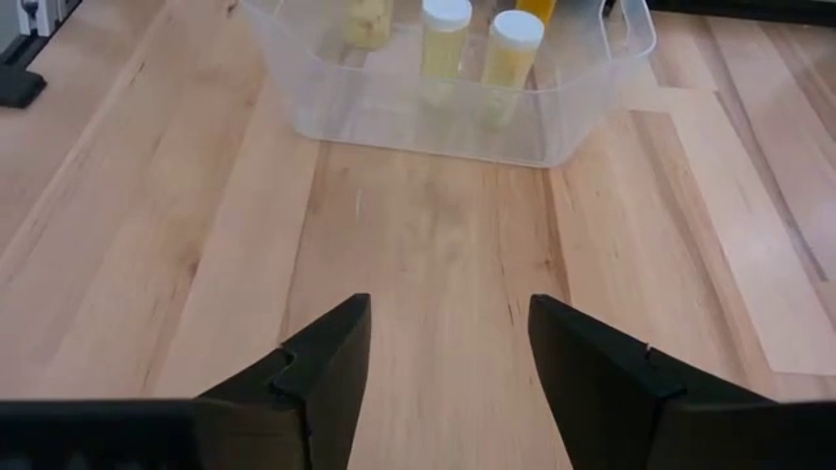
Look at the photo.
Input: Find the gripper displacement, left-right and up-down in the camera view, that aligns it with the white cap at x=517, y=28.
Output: right: 42 mm, then up: 81 mm
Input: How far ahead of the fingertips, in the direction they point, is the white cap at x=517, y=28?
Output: approximately 147 mm
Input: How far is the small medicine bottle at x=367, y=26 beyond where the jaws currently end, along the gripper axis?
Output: approximately 241 mm
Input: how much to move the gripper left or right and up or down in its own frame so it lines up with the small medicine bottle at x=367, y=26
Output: left: 45 mm, then up: 91 mm
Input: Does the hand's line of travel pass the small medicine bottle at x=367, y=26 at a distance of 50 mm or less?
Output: nope
